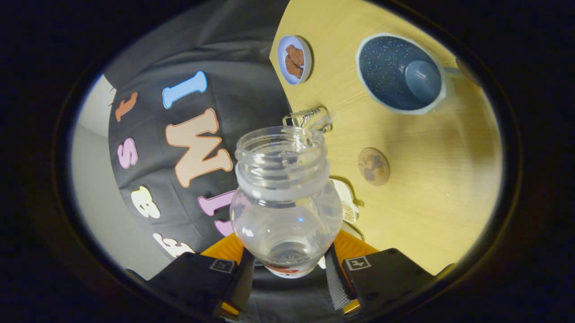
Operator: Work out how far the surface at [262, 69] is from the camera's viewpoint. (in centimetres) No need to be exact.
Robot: 57 cm
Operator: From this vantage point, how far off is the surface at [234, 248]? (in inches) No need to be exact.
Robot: 3 in
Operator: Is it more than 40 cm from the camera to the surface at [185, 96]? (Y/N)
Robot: Y
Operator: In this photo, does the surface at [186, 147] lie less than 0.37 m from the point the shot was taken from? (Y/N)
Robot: N
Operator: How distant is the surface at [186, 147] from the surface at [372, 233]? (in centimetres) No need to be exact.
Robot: 82 cm
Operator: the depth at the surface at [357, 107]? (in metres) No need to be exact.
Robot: 0.24 m
